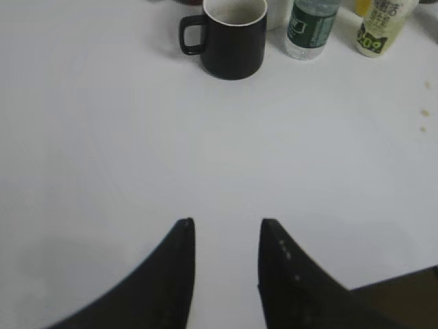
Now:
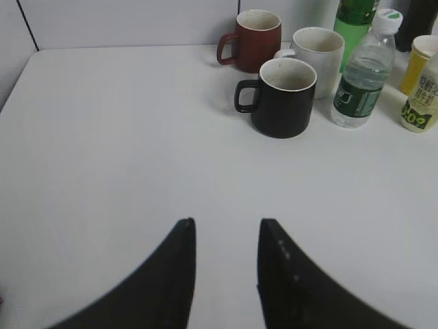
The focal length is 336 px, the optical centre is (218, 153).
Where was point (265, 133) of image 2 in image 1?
[217, 76]
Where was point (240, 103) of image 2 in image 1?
[186, 43]
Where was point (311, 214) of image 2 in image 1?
[272, 159]
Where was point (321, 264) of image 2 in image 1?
[287, 209]
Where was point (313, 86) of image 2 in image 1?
[265, 17]
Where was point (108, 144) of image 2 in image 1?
[40, 108]
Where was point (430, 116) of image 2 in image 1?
[386, 39]
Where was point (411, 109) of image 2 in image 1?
[367, 33]
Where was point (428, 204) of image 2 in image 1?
[386, 133]
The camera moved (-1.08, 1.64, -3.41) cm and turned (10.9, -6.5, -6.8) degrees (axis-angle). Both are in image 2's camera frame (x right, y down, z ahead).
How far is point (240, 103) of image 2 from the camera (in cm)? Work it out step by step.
In image 1: (186, 43)
Lens distortion: small
With the camera's turn undone = (186, 43) rotated by (-10.9, 6.5, 6.8) degrees = (234, 110)
Parallax in y = 110 - 103 = 7 px, too small to triangulate
Estimated depth ≈ 54.7 cm
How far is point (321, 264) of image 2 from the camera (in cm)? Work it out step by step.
In image 1: (287, 209)
Lens distortion: small
With the camera's turn undone = (287, 209) rotated by (-10.9, 6.5, 6.8) degrees = (321, 292)
Parallax in y = 292 - 264 = 28 px
Pixels from centre = 292 - 153 = 139 px
Depth = (focal length * move down - pixels from centre * move ahead) / parallax = (336 * 1.64 - 139 * (-3.41)) / 28 = (551.04 - (-473.99)) / 28 = 1025.03 / 28 = 36.6 cm
